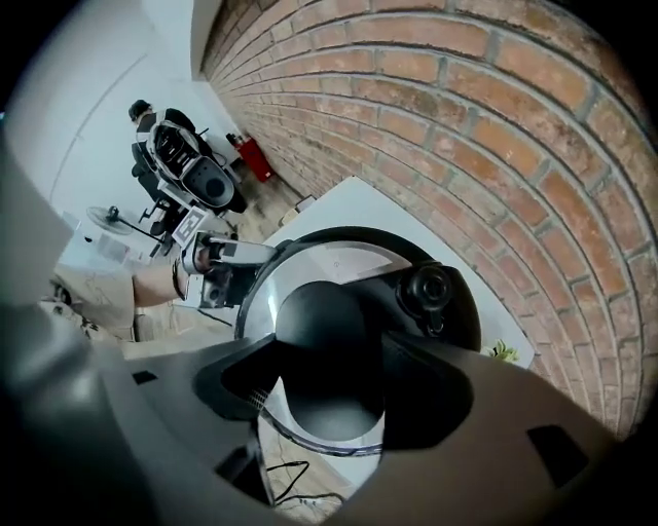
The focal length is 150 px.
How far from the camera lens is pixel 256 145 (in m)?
1.324

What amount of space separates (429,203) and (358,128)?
25.5 centimetres

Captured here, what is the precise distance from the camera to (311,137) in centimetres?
51.7

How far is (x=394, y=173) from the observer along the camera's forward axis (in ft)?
1.130

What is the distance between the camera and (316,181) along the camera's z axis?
83.2cm

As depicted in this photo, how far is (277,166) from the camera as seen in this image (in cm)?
134.0

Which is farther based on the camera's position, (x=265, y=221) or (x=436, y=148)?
(x=265, y=221)

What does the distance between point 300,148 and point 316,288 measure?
0.802 metres

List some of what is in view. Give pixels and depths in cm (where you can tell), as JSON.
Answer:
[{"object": "round black valve", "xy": [430, 291]}, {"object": "black domed lid knob", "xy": [323, 345], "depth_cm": 9.1}]

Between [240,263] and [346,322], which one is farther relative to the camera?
[240,263]

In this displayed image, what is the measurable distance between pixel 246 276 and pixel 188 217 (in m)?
0.141

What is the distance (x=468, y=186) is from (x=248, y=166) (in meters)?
2.615

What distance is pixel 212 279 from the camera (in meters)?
0.195

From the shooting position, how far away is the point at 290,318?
0.099 metres

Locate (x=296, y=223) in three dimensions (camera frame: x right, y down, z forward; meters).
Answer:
(-0.103, -0.108, 0.462)

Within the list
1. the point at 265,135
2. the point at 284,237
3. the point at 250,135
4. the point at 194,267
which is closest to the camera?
the point at 194,267

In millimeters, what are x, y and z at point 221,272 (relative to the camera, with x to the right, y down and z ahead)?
(-165, 21, 208)

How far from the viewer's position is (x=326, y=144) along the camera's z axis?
481 mm
